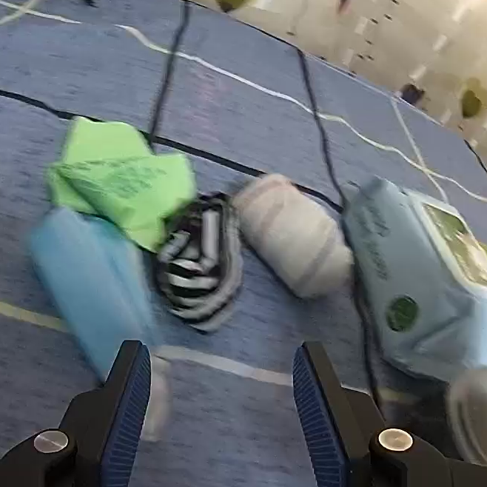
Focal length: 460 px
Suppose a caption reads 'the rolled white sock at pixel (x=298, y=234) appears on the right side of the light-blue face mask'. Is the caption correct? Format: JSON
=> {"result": "yes"}
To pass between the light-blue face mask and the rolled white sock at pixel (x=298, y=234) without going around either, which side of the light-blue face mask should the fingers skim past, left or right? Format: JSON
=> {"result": "right"}
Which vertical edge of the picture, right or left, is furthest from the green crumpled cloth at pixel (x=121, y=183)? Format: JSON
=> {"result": "right"}
